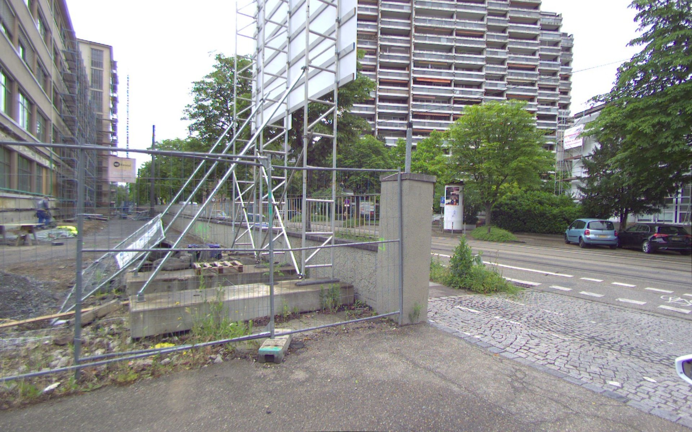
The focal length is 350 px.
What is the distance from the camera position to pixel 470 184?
34.2 m

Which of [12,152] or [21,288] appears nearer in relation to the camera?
[21,288]

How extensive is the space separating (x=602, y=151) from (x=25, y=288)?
95.7 feet

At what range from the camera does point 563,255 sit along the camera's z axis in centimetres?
1393

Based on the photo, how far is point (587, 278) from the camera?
933cm

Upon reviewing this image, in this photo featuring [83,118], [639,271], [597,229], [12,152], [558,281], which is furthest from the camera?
[83,118]

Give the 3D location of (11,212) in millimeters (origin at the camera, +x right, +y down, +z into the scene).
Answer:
(-20738, -377, 21815)

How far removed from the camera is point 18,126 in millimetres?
22637

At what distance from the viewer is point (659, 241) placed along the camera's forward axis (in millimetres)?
16715

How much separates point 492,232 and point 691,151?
10.8 m

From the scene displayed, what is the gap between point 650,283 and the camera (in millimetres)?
8760

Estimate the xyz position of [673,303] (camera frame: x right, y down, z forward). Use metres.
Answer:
(6.43, 1.62, 7.03)

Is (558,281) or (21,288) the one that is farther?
(558,281)

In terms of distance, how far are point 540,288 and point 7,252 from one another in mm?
15376

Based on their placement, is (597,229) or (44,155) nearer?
(597,229)

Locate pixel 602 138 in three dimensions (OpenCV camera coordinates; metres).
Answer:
(16.94, -5.16, 23.68)

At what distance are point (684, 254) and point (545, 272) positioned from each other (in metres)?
10.7

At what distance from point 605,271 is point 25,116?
3639 centimetres

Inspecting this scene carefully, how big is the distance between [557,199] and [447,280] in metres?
26.7

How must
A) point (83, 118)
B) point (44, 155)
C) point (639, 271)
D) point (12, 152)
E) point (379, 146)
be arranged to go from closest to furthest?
point (639, 271) → point (12, 152) → point (44, 155) → point (379, 146) → point (83, 118)

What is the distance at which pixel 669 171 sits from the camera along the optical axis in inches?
903

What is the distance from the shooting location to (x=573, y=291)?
811 centimetres

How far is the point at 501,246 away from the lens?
16.8 m
